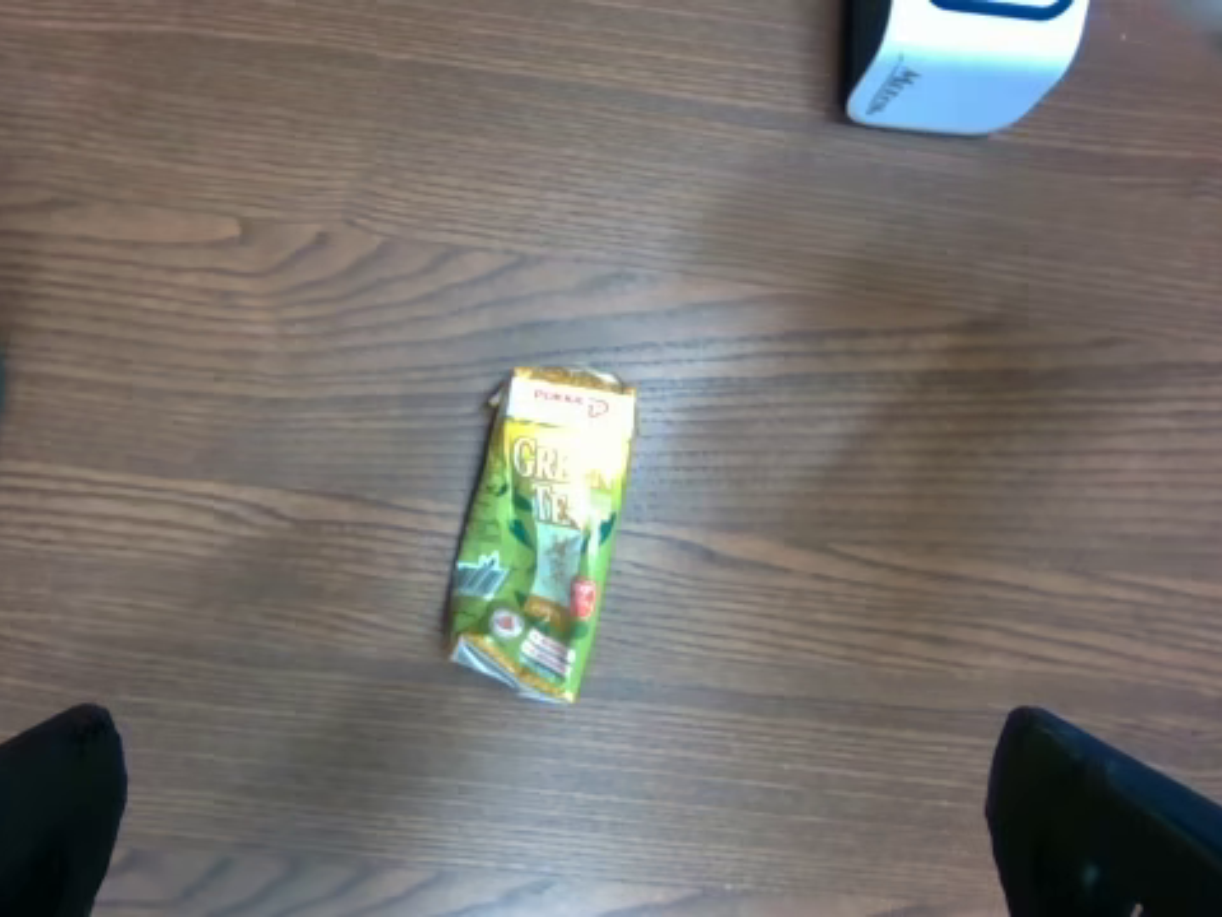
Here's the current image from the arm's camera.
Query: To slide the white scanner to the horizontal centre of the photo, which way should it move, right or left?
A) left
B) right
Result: A
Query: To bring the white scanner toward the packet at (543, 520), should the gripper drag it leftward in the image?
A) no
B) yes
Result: B
